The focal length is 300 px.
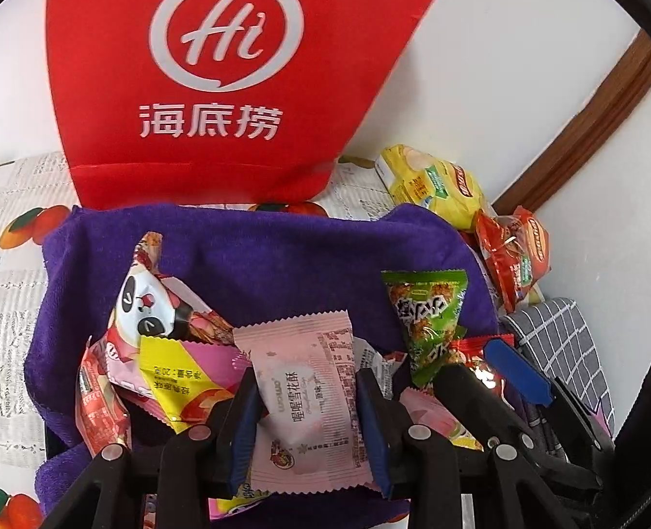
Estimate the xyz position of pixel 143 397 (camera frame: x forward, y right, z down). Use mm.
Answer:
(120, -92, 65)

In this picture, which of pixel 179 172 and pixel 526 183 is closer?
pixel 179 172

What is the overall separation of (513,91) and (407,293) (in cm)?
36.7

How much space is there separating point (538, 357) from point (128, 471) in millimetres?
348

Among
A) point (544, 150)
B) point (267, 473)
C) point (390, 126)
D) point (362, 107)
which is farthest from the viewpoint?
point (544, 150)

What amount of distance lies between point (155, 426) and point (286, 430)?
0.293ft

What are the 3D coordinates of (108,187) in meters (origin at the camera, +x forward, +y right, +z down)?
(0.184, -0.168, -0.066)

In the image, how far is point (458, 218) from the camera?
1.130 feet

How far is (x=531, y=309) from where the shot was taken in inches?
12.05

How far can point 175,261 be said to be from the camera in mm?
186

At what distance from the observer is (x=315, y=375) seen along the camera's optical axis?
0.108 m

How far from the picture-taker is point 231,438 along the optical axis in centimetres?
7.0

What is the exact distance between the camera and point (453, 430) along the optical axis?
0.154 m

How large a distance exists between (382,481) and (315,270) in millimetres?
179

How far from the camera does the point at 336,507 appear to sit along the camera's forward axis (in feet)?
0.414

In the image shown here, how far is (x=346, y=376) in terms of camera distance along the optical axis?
0.111 metres

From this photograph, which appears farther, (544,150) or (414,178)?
(544,150)

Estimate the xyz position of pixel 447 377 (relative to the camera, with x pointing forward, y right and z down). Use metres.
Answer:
(0.109, 0.051, 0.045)

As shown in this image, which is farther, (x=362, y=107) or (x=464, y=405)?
(x=362, y=107)

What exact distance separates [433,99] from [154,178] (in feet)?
1.096

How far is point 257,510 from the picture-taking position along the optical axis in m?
0.118

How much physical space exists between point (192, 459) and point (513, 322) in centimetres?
32.1

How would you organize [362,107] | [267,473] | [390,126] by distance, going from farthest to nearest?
[390,126] → [362,107] → [267,473]
